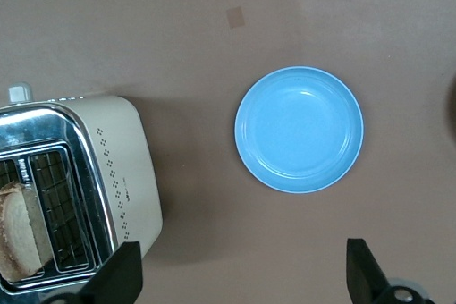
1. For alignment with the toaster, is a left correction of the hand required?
Yes.
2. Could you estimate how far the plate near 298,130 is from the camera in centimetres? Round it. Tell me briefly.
I'd say 55 cm.
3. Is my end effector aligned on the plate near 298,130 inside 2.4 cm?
No.
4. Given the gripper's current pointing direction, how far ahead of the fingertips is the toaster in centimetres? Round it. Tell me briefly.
21 cm or so.
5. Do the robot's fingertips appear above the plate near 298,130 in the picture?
No.
